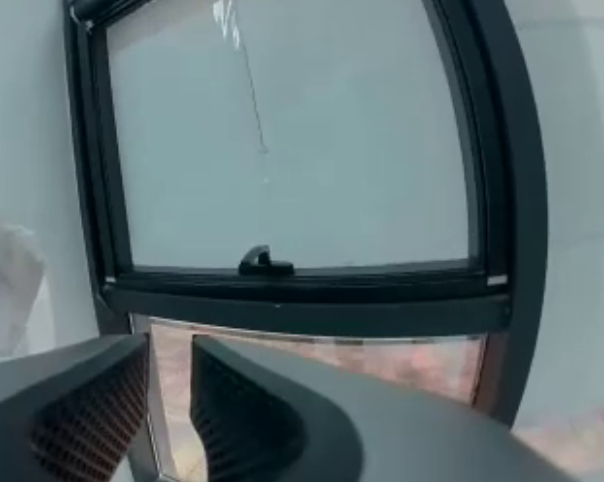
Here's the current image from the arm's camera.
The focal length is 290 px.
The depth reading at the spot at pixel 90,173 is 0.528 metres.
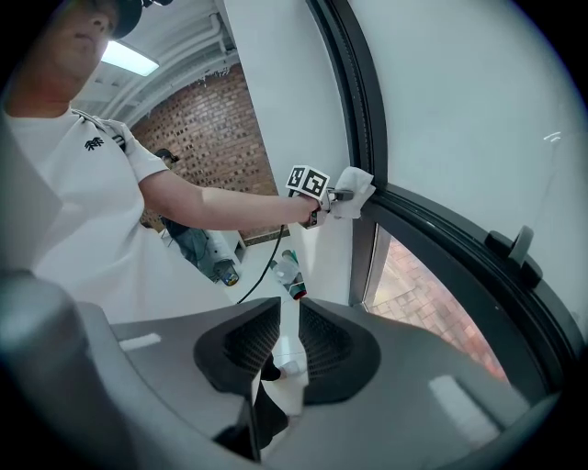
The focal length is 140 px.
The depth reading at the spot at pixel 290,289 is 1.052 metres.
